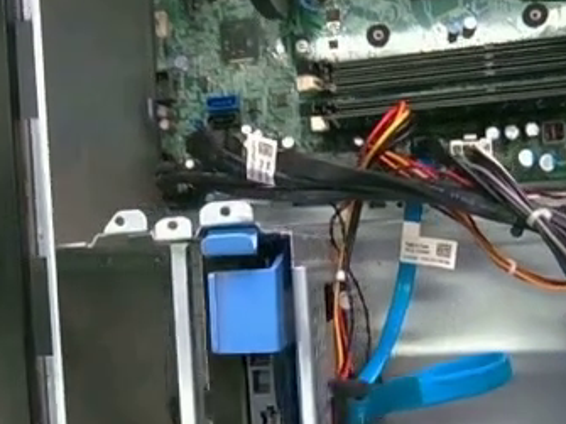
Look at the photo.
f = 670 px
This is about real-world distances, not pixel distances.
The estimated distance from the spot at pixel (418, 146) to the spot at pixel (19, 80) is 177 millimeters.
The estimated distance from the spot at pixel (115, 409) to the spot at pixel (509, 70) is 240 millimeters.
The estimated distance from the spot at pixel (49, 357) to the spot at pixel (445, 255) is 169 millimeters.
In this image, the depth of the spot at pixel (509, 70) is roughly 324 millimeters.
